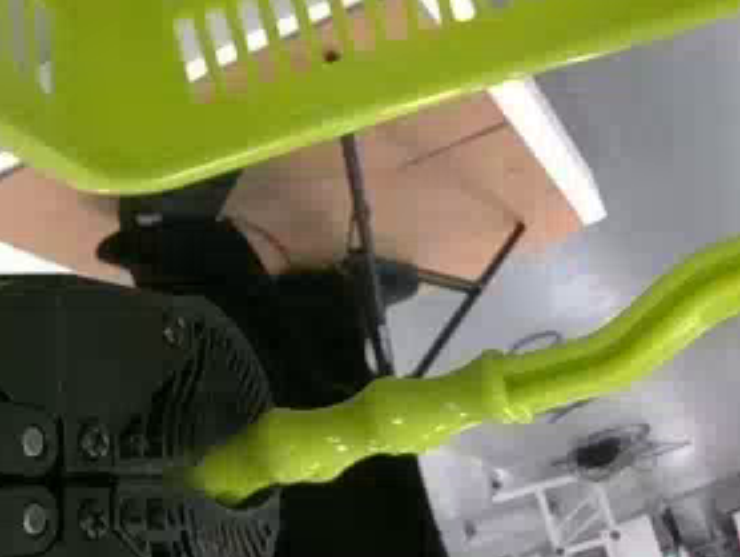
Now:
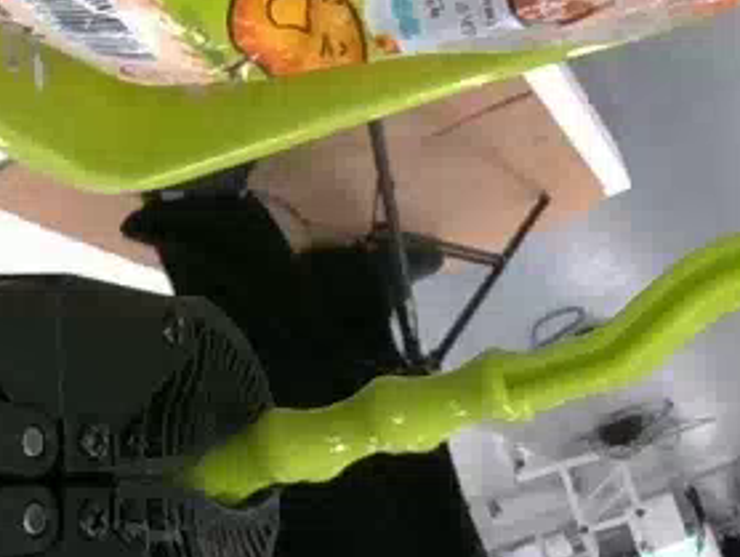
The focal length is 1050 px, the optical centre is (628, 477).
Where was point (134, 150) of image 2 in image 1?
moved
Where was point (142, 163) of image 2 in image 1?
moved
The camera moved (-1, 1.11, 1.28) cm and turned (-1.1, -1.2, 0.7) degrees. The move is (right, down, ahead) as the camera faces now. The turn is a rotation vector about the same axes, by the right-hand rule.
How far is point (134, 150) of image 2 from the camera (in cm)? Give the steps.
Match in image 1: it moved, so can't triangulate
Estimated depth ≈ 32.5 cm
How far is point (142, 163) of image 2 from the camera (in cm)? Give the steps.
Match in image 1: it moved, so can't triangulate
Estimated depth ≈ 32.7 cm
